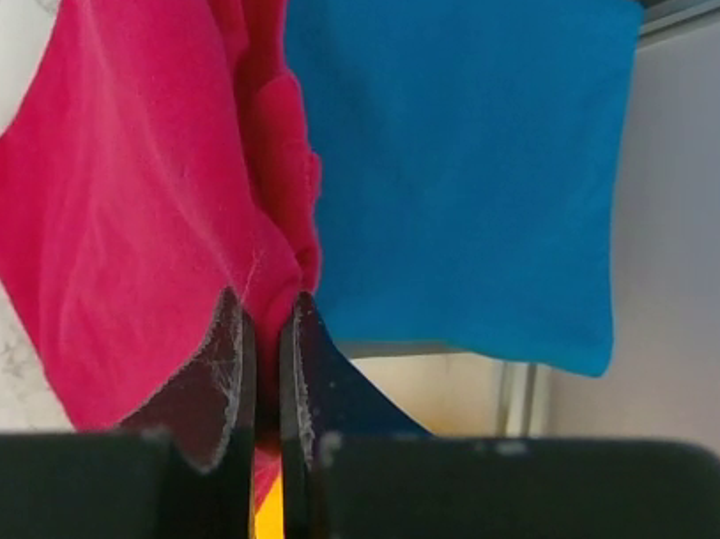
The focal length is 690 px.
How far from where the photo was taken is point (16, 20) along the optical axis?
0.33 m

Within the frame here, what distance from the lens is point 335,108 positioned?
331mm

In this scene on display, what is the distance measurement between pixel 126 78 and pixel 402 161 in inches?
8.14

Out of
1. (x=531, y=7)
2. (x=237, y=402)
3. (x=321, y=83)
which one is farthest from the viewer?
(x=531, y=7)

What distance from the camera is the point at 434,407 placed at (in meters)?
0.47

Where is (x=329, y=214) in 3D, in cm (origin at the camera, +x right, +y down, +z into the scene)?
(-1.5, -2.6, 33.0)

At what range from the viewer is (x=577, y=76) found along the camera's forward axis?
0.39m

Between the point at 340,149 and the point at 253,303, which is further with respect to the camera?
the point at 340,149

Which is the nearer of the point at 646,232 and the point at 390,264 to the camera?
the point at 390,264

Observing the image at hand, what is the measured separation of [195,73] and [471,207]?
233 millimetres

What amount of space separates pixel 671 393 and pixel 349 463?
1.394 feet

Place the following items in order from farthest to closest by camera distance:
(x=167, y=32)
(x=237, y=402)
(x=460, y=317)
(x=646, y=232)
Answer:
(x=646, y=232) > (x=460, y=317) > (x=167, y=32) > (x=237, y=402)

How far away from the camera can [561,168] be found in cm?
38.4

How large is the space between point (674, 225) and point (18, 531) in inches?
17.45

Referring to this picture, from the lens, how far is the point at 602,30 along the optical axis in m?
0.40

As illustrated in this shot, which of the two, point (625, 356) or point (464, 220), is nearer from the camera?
point (464, 220)

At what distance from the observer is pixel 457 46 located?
0.36 m

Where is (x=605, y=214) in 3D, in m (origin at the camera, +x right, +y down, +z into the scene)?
(0.133, -0.031, 0.393)

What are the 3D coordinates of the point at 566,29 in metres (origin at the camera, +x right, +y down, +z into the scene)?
(0.115, -0.134, 0.390)

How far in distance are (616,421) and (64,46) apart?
381 millimetres

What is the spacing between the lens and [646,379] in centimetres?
43.5

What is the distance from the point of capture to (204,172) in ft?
0.45

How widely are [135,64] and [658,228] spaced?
1.201 feet
